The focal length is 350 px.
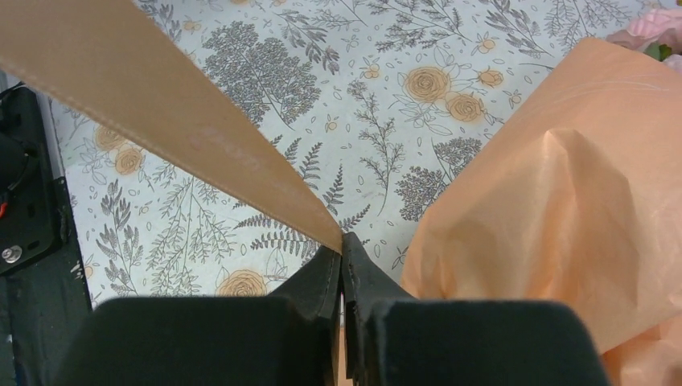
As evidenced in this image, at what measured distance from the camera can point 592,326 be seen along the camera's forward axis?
0.153 m

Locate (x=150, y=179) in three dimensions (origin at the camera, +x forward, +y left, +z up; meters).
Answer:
(0.312, 0.175, 0.016)

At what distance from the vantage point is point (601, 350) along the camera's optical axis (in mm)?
150

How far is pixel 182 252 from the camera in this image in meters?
0.283

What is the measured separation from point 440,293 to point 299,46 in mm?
272

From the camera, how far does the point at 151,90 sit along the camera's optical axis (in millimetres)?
70

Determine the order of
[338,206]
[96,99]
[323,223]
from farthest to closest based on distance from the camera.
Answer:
[338,206]
[323,223]
[96,99]

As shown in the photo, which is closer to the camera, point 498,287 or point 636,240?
point 636,240

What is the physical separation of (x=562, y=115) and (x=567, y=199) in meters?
0.041

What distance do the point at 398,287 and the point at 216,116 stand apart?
61 mm

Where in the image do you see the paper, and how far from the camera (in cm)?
(547, 209), 16.4 cm

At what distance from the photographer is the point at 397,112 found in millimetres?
305

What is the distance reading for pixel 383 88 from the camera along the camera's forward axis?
0.316 meters

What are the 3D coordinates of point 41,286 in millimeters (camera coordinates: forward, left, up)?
(285, 251, -74)

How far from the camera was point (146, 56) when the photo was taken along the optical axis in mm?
70

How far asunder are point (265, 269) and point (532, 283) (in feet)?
0.598

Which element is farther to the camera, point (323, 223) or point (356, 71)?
point (356, 71)

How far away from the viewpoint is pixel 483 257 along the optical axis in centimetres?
18.1
